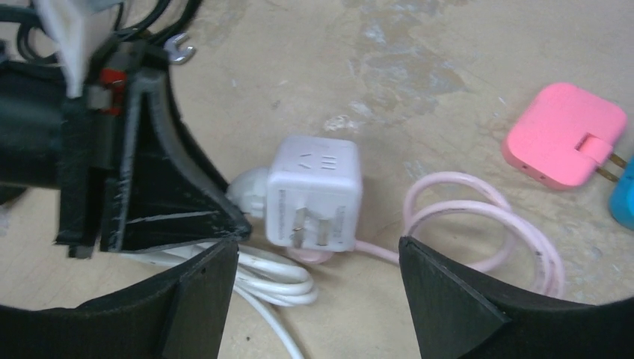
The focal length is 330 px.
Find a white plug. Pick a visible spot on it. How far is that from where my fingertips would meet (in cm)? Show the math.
Where the fingertips would meet: pixel (318, 241), depth: about 14.8 cm
White plug: pixel (304, 194), depth: about 18.7 cm
Ahead = object depth - fingertip depth = 18.7 - 14.8 = 3.9 cm
Right of the fingertips: about -0.9 cm
Down from the fingertips: about -2.0 cm
Distance = sqrt(ahead^2 + right^2 + down^2) = sqrt(3.9^2 + (-0.9)^2 + (-2.0)^2) = 4.5 cm
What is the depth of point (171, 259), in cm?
23.2
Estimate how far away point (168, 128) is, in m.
0.150
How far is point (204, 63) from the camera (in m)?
0.327
